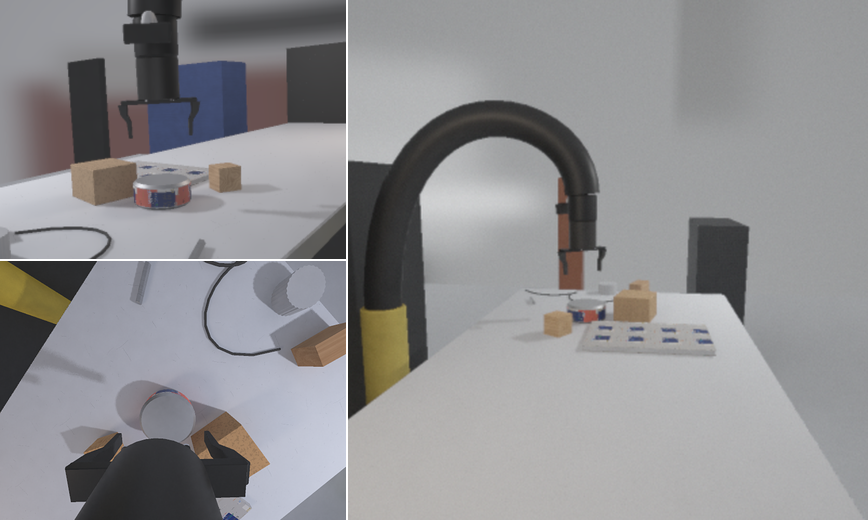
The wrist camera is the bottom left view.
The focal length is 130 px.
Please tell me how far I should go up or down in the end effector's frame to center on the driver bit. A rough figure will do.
18 centimetres up
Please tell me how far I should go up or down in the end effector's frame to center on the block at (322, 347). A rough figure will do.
9 centimetres up
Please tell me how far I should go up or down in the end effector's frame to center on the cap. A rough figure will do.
17 centimetres up
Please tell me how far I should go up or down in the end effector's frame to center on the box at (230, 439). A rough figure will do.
3 centimetres down
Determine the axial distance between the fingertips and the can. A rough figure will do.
6 centimetres
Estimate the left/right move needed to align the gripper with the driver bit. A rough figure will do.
3 centimetres left
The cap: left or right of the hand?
Right
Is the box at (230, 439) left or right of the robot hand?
Right
